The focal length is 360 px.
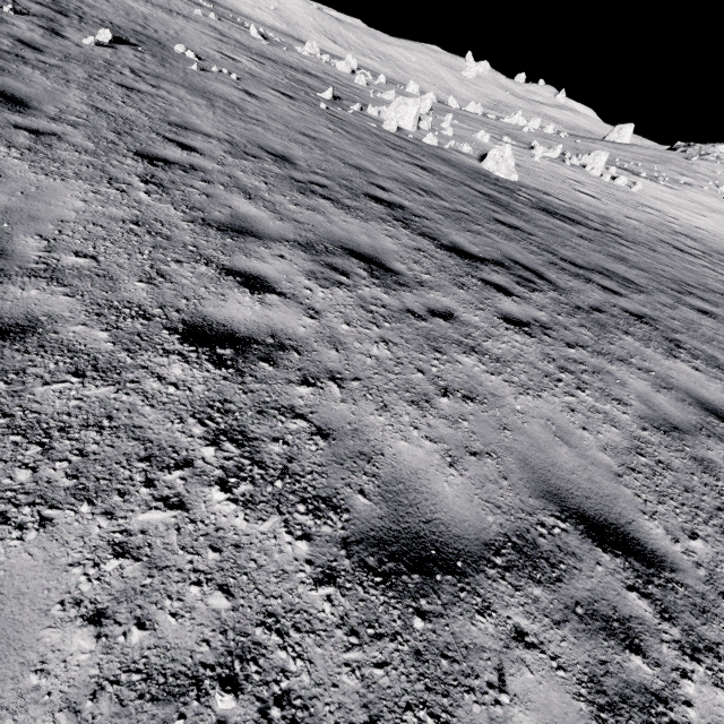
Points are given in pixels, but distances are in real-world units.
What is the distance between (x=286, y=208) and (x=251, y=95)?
29.1 ft

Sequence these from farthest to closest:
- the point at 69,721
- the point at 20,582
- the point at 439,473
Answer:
the point at 439,473 → the point at 20,582 → the point at 69,721

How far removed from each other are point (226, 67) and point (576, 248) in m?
14.6

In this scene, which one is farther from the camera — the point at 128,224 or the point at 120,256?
the point at 128,224

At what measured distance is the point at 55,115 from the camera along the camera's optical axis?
17.5ft

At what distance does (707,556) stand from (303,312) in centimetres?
407

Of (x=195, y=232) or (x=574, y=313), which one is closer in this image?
(x=195, y=232)

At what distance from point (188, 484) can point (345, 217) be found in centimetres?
519

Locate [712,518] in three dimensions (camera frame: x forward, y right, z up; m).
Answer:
(3.35, 3.24, -1.45)

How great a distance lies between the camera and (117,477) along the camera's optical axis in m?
1.96

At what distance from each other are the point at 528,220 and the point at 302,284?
32.8ft

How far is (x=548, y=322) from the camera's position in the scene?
5.60m

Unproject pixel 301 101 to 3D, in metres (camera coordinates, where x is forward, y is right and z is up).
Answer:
(14.09, -2.36, 10.15)

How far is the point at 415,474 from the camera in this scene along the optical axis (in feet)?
8.59

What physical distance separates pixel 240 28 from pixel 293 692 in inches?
1598

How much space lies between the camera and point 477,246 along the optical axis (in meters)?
7.44

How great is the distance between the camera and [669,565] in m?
2.77

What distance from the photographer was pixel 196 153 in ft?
20.0

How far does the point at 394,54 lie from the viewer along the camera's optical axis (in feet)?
255

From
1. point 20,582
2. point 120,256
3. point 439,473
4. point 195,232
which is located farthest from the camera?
point 195,232

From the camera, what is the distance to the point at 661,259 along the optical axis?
1347cm

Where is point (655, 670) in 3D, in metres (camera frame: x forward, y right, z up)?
(2.13, 1.73, -1.81)
